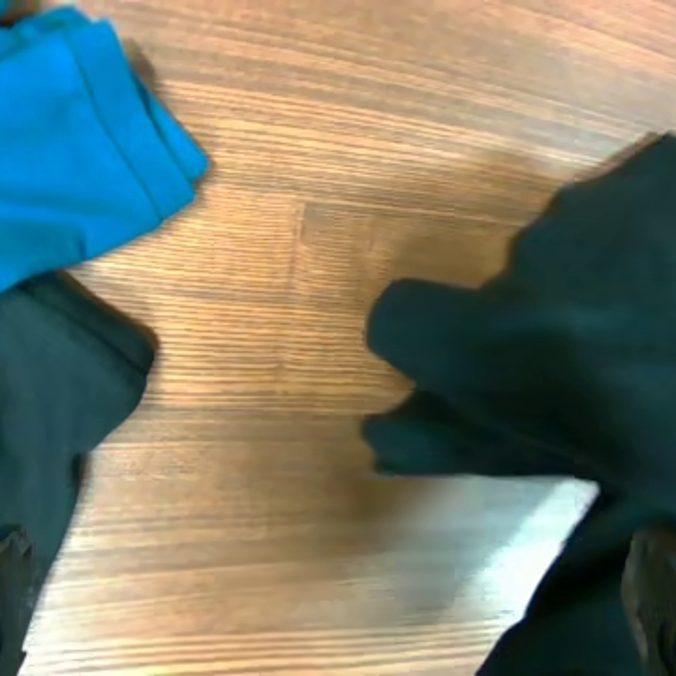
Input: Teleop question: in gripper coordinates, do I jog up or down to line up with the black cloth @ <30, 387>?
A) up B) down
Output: B
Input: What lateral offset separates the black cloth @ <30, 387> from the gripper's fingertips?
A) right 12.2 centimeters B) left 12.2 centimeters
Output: B
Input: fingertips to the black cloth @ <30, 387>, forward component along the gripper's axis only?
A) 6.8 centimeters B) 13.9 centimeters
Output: B
